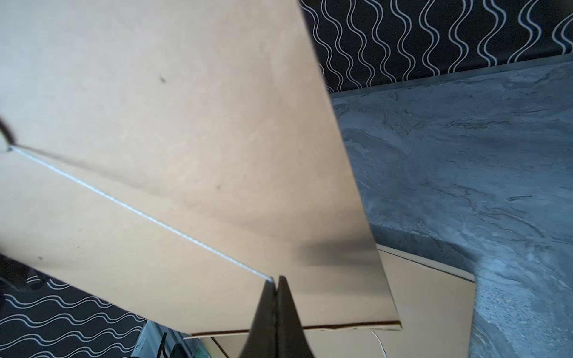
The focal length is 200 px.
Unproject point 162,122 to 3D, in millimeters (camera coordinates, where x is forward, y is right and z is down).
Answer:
(63, -36, -15)

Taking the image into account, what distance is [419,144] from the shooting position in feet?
1.245

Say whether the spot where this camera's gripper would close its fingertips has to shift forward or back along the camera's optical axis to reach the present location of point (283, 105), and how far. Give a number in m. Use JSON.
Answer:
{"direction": "back", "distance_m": 0.041}

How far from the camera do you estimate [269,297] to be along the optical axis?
0.077 metres

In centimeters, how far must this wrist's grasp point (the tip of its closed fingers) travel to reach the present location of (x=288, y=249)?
2.0

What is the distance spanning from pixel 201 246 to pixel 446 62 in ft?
1.781

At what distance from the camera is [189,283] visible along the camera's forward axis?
0.490 feet

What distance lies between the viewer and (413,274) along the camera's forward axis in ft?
0.998

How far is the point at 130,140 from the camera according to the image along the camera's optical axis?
6.2 cm

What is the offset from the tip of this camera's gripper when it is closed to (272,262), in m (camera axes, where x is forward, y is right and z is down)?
(0.024, -0.003, -0.002)

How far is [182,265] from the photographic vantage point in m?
0.130

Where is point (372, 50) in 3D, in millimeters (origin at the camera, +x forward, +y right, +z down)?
(446, 213, -260)

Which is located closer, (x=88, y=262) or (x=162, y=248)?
(x=162, y=248)

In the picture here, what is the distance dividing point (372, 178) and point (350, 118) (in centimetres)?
16.8

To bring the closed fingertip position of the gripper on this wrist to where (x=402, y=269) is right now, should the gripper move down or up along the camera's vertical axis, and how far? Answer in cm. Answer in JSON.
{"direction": "down", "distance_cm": 8.9}

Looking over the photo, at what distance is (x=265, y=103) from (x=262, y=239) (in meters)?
0.071

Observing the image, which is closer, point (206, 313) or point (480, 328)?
point (206, 313)

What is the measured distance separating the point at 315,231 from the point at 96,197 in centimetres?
9.9

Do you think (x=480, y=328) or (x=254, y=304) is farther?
(x=480, y=328)

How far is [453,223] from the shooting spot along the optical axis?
30.4 cm

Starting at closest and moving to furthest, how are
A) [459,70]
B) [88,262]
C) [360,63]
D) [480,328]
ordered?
[88,262], [480,328], [459,70], [360,63]

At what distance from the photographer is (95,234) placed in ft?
0.379

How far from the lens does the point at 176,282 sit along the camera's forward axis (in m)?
0.149

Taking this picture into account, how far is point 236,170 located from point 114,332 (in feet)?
2.718

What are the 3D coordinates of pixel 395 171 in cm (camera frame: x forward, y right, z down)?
(38.6, 22.8, -0.7)

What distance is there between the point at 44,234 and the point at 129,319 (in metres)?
0.709

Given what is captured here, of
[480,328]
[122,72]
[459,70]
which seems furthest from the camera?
[459,70]
